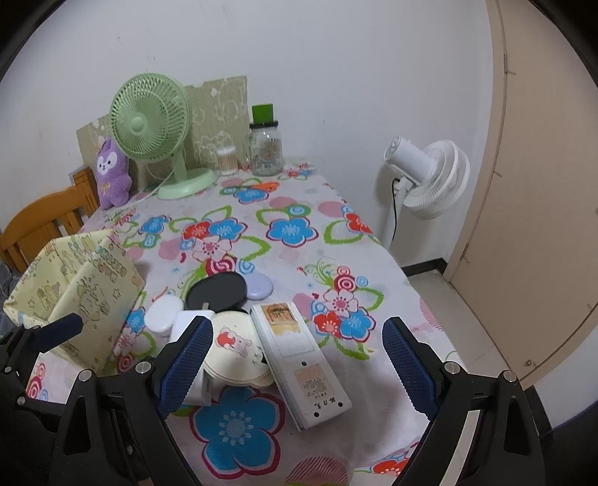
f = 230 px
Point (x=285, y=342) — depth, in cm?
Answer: 18.5
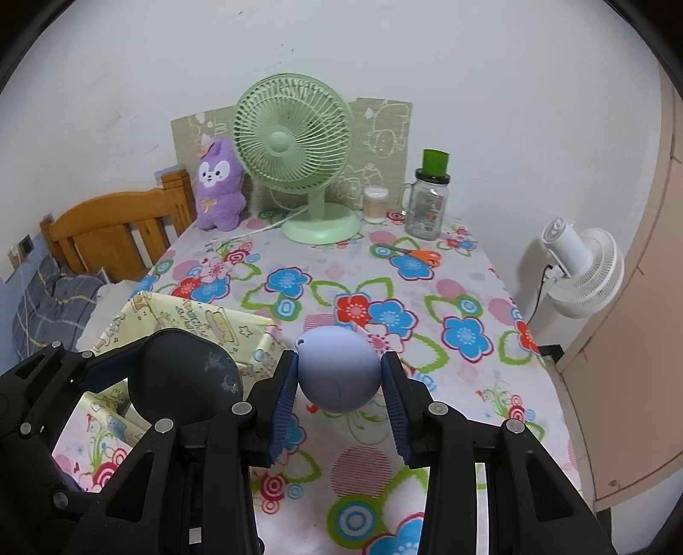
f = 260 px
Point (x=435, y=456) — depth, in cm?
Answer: 6.5
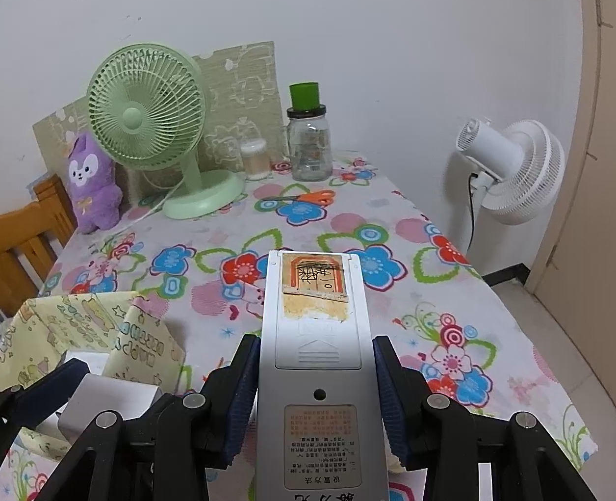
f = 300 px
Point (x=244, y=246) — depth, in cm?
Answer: 43.0
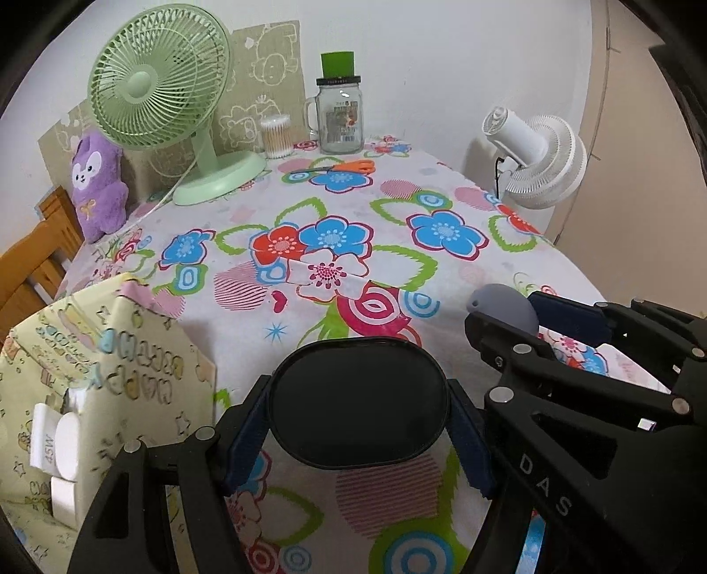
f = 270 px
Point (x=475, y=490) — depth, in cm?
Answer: 11.6
